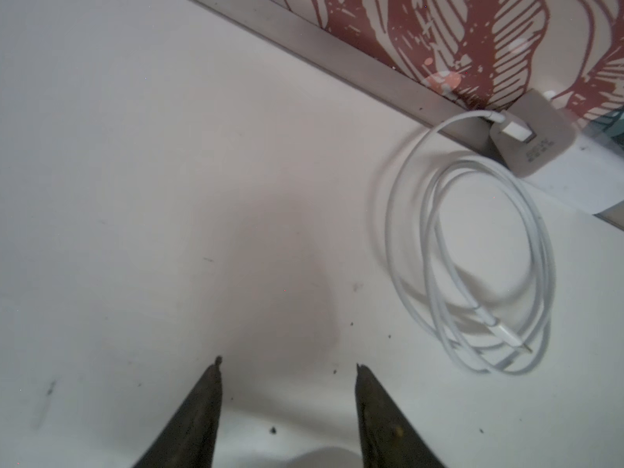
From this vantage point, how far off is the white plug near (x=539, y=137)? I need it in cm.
14.8 cm
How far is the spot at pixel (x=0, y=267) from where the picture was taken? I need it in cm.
7.7 cm
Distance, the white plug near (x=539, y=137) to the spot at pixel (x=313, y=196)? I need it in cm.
12.6 cm
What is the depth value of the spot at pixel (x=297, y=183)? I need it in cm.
11.3 cm
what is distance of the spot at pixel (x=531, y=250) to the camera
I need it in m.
0.154 m
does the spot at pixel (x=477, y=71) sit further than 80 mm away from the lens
yes
